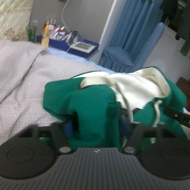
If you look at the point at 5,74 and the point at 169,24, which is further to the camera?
the point at 169,24

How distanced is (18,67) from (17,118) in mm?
110

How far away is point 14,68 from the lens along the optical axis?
0.596 feet

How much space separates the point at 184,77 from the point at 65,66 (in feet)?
7.942

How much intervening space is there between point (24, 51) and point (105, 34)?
35.14 inches

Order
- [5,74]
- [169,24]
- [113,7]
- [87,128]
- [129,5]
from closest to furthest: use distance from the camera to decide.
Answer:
1. [87,128]
2. [5,74]
3. [113,7]
4. [169,24]
5. [129,5]

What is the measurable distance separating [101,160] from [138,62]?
1115mm

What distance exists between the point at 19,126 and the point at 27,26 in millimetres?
714

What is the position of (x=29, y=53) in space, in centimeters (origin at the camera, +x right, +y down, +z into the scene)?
(-16.2, -10.1, 22.2)

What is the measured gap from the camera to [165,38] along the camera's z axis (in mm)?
1436

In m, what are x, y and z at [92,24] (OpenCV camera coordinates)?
(-0.024, -0.626, 0.836)

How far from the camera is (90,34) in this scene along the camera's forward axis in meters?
0.896

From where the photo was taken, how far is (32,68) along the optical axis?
0.706 ft

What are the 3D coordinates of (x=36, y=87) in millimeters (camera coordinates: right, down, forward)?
(-116, -15, 197)

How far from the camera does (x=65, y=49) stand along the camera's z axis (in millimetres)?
651

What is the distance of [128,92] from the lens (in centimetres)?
19.1

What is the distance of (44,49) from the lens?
268 mm

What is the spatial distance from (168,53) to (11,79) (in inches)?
85.42

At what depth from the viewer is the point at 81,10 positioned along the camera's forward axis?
776mm

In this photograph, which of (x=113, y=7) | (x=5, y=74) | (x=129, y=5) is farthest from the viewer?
(x=129, y=5)

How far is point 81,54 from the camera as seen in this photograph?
0.643 meters

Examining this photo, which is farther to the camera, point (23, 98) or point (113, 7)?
point (113, 7)

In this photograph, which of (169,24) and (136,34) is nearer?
(169,24)
